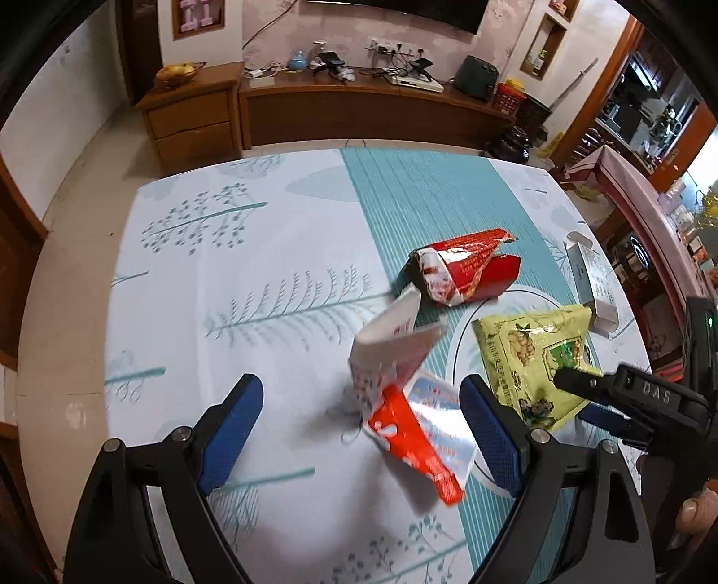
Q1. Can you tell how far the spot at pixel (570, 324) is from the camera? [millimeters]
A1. Estimated at 201 mm.

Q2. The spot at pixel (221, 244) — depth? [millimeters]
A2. The camera is 205 mm from the spot at pixel (221, 244).

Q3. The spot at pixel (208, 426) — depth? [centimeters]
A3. Maybe 7.4 cm.

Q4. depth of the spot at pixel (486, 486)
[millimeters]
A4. 155 mm from the camera.

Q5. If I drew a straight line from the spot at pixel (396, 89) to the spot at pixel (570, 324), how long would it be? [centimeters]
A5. Close to 147.3 cm.

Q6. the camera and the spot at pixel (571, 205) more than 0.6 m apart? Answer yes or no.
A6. no

